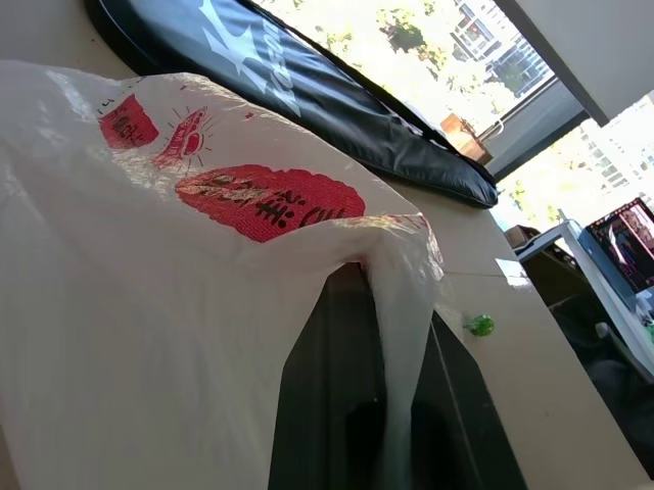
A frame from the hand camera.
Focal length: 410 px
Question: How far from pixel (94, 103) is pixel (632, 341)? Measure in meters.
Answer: 1.527 m

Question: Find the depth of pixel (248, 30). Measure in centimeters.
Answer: 48.3 cm

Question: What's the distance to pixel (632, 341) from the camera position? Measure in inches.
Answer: 49.0 in

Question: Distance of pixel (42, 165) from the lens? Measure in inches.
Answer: 8.1 in

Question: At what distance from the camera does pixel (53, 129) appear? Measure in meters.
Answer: 0.223 m

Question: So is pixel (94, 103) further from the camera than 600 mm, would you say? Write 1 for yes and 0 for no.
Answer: 0

